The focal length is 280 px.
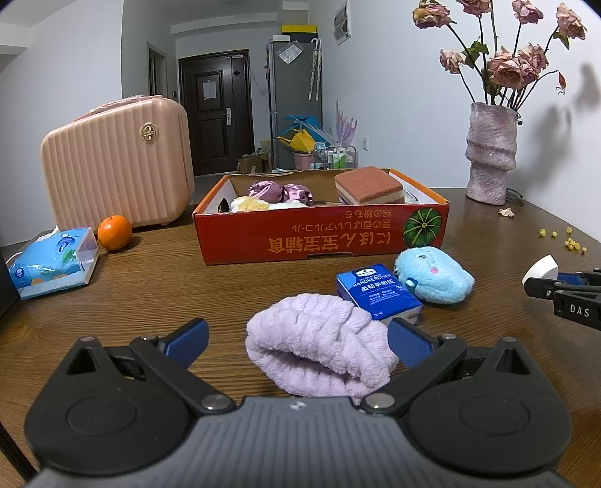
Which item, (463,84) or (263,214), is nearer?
(263,214)

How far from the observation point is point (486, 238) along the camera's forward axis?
1.313 ft

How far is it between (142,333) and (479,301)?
1.168 feet

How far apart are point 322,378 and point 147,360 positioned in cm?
12.2

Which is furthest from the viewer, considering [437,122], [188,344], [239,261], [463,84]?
[437,122]

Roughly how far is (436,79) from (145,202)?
1198 millimetres

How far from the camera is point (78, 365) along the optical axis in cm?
6.7

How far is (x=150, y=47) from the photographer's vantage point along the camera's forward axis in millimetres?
2401

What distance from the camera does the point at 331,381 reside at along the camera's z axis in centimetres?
16.6

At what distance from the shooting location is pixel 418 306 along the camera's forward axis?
23.0cm

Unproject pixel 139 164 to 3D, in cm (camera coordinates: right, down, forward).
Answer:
(-27.8, -15.2, 41.6)

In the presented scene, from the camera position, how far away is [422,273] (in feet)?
0.84

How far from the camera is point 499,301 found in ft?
0.84

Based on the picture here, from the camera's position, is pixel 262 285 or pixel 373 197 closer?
pixel 262 285

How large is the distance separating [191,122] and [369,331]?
4910mm

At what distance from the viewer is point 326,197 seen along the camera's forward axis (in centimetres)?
55.5

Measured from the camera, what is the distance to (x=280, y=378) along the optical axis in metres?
0.17

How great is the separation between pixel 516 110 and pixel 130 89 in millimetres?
3076

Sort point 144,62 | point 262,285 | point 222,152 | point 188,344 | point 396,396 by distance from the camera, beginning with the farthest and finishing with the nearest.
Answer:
point 222,152 → point 144,62 → point 262,285 → point 188,344 → point 396,396

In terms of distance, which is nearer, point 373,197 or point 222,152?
point 373,197

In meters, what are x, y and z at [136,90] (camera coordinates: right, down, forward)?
(-1.738, -1.723, 2.268)

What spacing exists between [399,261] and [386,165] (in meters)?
1.47

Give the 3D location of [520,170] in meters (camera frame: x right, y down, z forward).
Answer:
(0.670, -0.244, 0.627)
